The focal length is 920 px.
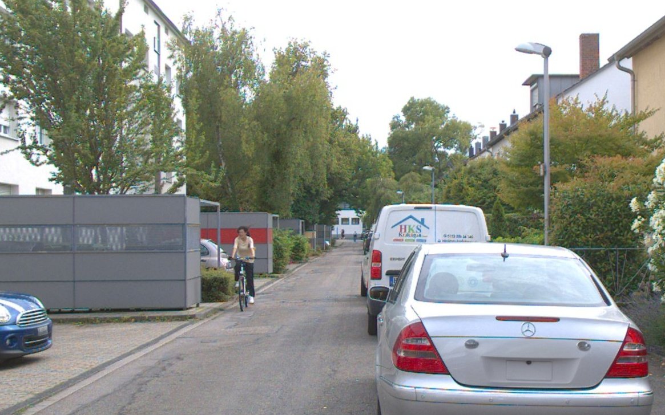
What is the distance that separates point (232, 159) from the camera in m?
50.8

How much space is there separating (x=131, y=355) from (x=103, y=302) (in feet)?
21.7

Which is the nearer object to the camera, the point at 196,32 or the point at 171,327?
the point at 171,327

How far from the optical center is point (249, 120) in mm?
48043

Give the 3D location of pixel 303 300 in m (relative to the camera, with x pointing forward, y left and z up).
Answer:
(22.01, 0.67, -2.10)

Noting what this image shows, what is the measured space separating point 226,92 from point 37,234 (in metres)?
29.2

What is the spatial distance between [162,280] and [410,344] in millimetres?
14224

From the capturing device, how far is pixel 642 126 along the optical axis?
23.3 m

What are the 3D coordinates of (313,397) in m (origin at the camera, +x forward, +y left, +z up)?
(8.69, 0.18, -1.70)

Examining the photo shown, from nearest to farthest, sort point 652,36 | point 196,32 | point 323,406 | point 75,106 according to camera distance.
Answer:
point 323,406 → point 652,36 → point 75,106 → point 196,32

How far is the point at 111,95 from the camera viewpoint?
23912 mm

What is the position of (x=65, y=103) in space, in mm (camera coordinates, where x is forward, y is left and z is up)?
(24648, 6899, 2576)

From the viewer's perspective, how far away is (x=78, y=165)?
78.1ft

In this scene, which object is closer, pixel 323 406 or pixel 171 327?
pixel 323 406

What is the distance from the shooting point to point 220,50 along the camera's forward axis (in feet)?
165

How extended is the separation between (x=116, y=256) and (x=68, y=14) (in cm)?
726

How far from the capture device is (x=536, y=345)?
540cm

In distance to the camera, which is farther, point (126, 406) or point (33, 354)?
point (33, 354)

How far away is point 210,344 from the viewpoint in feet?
44.9

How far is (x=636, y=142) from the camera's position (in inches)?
763

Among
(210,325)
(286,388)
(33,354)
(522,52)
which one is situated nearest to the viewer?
(286,388)

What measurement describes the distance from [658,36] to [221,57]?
31.7 metres

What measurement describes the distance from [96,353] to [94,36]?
40.3ft
